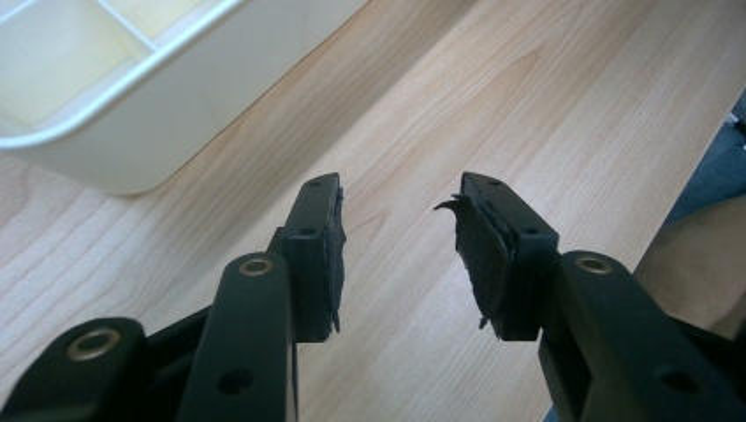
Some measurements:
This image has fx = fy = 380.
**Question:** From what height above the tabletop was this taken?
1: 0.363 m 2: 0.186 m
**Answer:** 2: 0.186 m

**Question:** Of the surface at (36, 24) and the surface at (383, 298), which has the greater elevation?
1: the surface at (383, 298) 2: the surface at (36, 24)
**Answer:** 2: the surface at (36, 24)

